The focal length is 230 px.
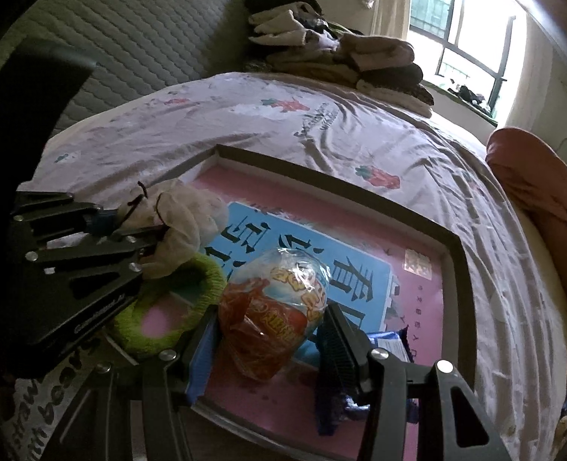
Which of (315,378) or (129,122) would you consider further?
(129,122)

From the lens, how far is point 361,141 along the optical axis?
38.8 centimetres

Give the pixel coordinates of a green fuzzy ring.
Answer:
(175, 307)

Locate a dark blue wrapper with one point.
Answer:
(390, 344)

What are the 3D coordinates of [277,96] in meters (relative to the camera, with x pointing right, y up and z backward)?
(-0.013, 0.344, -0.520)

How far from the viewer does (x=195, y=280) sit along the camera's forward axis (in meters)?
0.151

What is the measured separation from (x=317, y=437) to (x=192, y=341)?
9.2 cm

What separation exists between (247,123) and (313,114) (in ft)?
0.514

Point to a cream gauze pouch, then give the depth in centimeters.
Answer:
[190,216], 13.6 centimeters

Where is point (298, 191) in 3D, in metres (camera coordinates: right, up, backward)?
(0.016, 0.042, -0.247)

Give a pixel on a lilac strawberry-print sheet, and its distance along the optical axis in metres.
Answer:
[315, 111], 0.463 metres

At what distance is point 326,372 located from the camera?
4.38 inches

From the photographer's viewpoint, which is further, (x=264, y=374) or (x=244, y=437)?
(x=264, y=374)

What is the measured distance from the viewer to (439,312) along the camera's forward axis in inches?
6.18

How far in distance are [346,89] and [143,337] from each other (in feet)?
3.104

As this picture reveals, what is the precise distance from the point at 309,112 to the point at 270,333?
1.539 ft

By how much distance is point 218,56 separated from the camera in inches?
32.98

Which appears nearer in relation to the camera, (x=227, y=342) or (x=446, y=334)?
(x=227, y=342)

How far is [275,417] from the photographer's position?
98 millimetres

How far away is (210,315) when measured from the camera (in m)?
0.101

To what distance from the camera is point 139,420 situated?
0.080 m

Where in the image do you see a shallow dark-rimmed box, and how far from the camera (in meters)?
[352, 220], 0.227 meters

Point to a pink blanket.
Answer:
(540, 182)
